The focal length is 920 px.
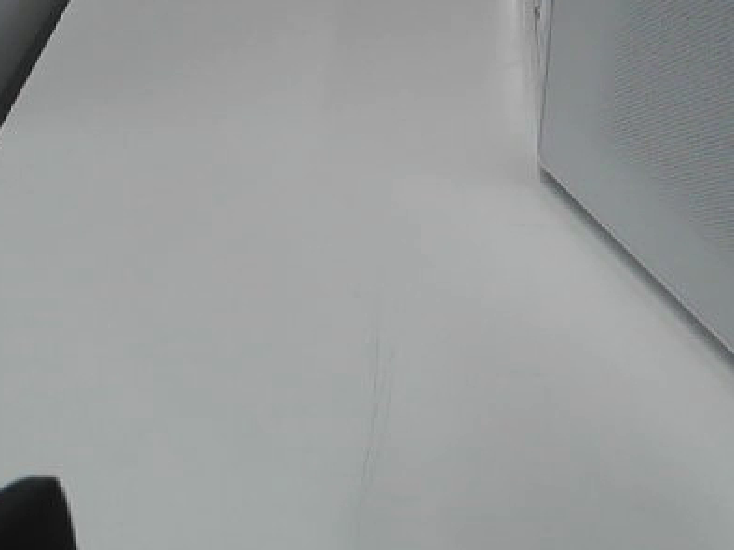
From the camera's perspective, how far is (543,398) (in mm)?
447

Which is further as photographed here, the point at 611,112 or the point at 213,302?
the point at 213,302

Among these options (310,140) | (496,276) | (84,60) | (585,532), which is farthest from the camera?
(84,60)

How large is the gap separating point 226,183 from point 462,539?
0.28m

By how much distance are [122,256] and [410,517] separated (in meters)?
0.23

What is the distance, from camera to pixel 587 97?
1.533ft

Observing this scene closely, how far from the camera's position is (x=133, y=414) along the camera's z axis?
0.46m

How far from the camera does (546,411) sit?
44.1 cm

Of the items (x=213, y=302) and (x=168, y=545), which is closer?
(x=168, y=545)

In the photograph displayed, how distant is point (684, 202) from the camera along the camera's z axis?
1.398 feet

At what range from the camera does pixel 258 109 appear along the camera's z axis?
2.048ft

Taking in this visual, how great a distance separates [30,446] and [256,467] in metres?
0.11

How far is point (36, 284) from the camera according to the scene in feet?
1.73

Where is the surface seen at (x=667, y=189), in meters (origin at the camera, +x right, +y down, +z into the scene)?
(0.145, -0.041, 0.435)

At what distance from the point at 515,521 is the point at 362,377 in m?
0.11

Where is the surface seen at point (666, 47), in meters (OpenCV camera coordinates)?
(0.131, -0.099, 0.397)

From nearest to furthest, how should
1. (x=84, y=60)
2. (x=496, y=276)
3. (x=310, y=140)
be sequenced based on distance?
1. (x=496, y=276)
2. (x=310, y=140)
3. (x=84, y=60)

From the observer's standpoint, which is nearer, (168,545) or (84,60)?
(168,545)

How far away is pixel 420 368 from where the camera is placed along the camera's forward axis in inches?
18.33

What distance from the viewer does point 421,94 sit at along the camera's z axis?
62.3 centimetres

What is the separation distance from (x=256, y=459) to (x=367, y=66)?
31.9 cm

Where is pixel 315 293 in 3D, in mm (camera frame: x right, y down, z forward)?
(-28, 10, 507)

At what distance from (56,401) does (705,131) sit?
13.14 inches
